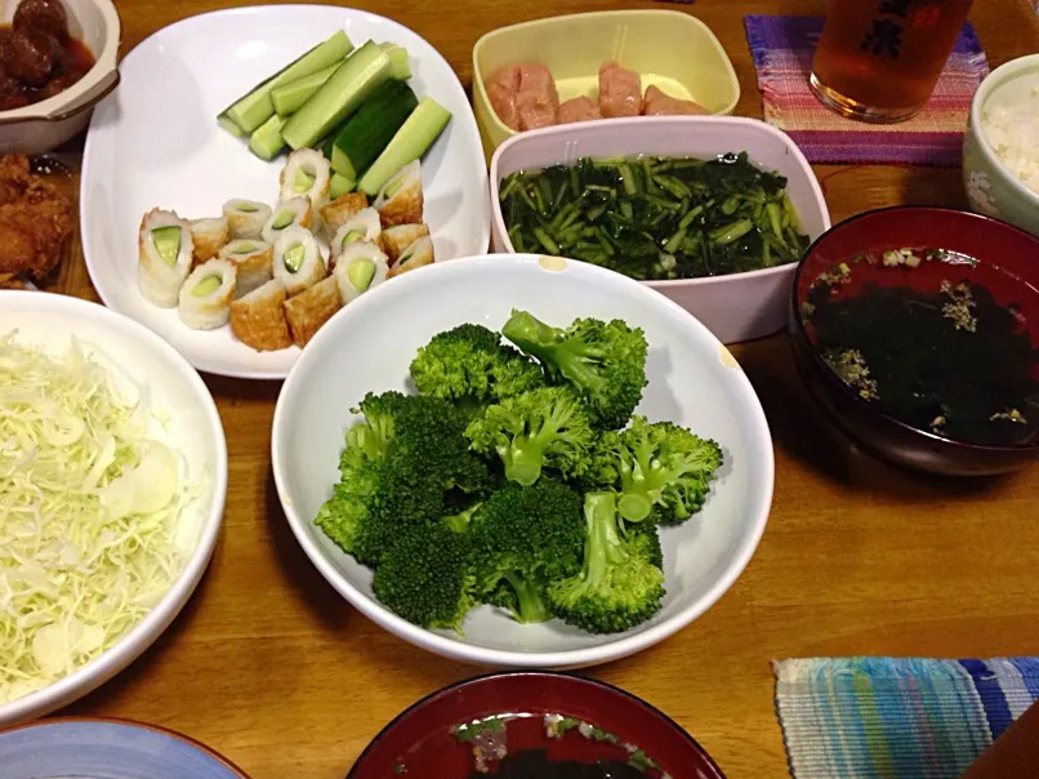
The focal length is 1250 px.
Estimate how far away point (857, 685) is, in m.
0.42
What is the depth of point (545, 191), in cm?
51.6
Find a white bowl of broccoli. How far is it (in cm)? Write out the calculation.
Location: (524, 461)
Edge pixels: (276, 426), (771, 495)
Span in pixels = √((771 - 276)² + (495 - 426)²) = 500 px
True span ≈ 16.6 cm
Depth = focal length · true span / span in pixels = 1250 · 16.6 / 500 = 41.5 cm
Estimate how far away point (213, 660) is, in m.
0.43
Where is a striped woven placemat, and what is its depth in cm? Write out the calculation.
Location: (842, 132)
Edge pixels: (757, 75), (963, 127)
Span in pixels = √((963 - 757)² + (127 - 75)²) = 212 px
True span ≈ 9.9 cm
Depth = focal length · true span / span in pixels = 1250 · 9.9 / 212 = 58.4 cm
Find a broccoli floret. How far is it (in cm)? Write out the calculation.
Location: (400, 472)
Edge pixels: (334, 542), (458, 410)
Span in pixels = √((458 - 334)² + (542 - 410)²) = 181 px
True span ≈ 5.9 cm
Depth = focal length · true span / span in pixels = 1250 · 5.9 / 181 = 40.7 cm
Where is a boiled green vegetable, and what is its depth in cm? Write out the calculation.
Location: (656, 214)
Edge pixels: (502, 207), (798, 222)
Span in pixels = √((798 - 502)² + (222 - 207)²) = 296 px
True span ≈ 12.2 cm
Depth = focal length · true span / span in pixels = 1250 · 12.2 / 296 = 51.5 cm
